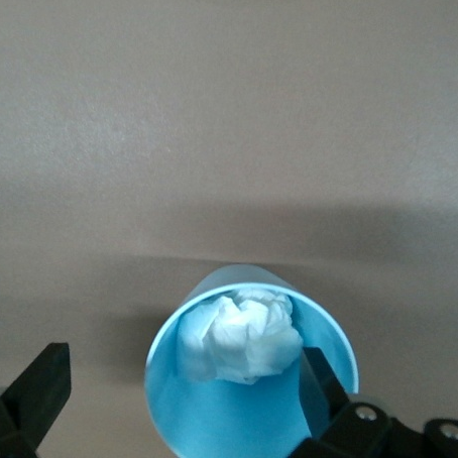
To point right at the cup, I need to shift 1 cm to the right and 3 cm down.
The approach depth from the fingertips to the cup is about 1 cm.
